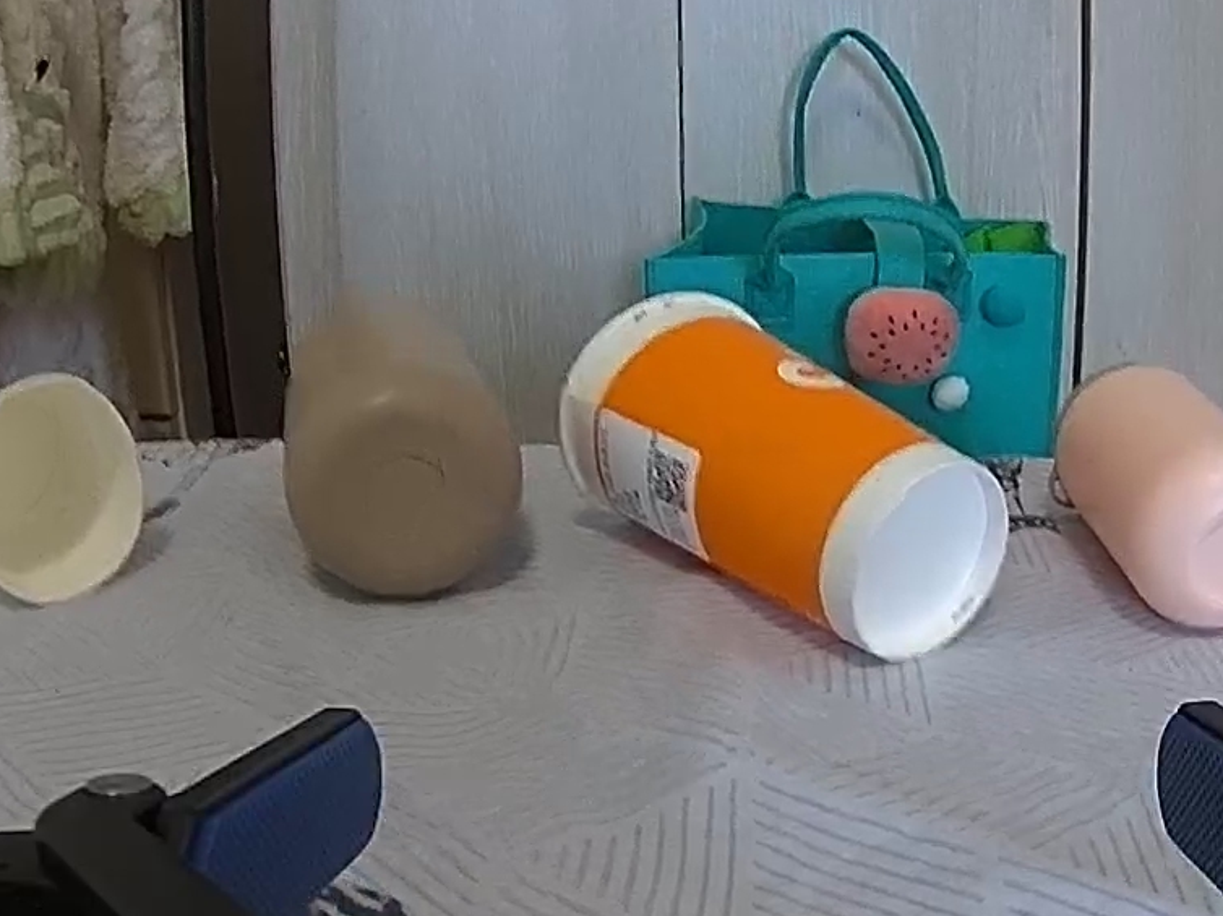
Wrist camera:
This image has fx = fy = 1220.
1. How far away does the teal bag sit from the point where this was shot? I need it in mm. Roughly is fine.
803
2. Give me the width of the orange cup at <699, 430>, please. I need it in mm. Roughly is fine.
65
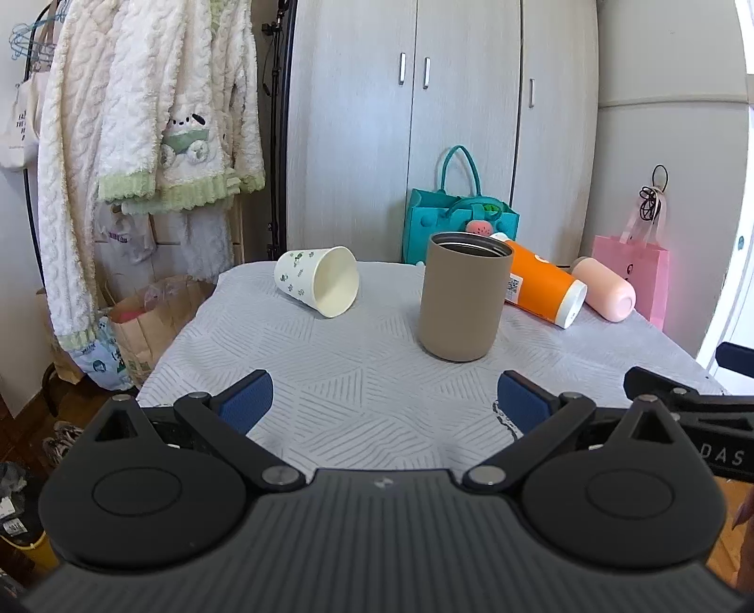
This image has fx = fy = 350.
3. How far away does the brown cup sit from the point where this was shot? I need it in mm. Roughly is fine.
268
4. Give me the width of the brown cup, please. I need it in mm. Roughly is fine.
70
